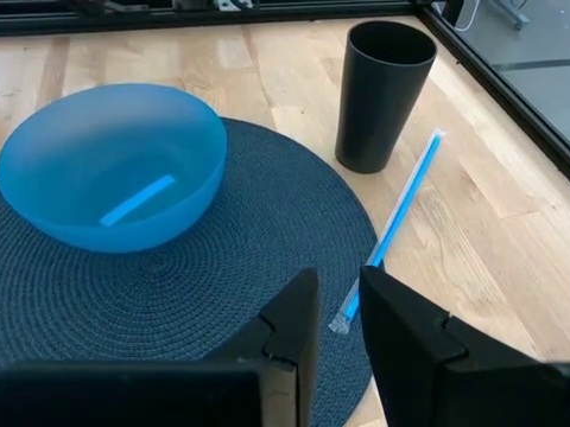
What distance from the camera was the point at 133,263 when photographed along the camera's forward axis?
318 millimetres

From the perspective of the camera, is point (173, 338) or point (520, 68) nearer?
point (173, 338)

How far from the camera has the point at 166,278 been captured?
1.024ft

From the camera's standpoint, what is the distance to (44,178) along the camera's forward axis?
0.322 metres

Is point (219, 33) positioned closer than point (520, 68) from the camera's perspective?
Yes

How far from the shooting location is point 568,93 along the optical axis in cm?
204.0

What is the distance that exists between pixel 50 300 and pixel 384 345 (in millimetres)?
294

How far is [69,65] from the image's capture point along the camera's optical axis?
0.493 meters

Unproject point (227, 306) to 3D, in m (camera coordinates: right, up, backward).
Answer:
(-0.044, -0.072, -0.298)

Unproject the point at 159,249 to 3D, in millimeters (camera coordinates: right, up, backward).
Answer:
(-106, -31, -328)

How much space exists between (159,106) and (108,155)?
70mm

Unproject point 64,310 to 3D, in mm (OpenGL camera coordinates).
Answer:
(-165, -73, -292)

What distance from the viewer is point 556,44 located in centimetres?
237.5

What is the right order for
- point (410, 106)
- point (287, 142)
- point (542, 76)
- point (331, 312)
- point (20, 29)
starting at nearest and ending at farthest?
1. point (331, 312)
2. point (410, 106)
3. point (287, 142)
4. point (20, 29)
5. point (542, 76)

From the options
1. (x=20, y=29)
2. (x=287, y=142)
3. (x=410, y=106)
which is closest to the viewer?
(x=410, y=106)

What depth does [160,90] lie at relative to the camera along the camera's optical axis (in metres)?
0.353

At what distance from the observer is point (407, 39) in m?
0.343

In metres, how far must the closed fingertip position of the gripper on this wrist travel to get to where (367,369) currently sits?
0.193

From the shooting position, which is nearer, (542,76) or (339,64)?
(339,64)

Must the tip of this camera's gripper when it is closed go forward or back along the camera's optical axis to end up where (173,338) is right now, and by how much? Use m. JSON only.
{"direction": "forward", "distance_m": 0.172}

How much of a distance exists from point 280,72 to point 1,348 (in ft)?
1.357

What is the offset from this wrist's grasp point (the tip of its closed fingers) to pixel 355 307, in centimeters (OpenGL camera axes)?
(4.1, -5.4, -18.9)

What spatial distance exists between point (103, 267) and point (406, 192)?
0.933 feet

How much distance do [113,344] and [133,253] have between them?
77mm

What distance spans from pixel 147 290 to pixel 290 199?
149 millimetres

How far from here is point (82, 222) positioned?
0.337m

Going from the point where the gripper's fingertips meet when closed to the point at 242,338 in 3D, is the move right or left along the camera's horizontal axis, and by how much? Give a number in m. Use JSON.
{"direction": "left", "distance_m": 0.022}
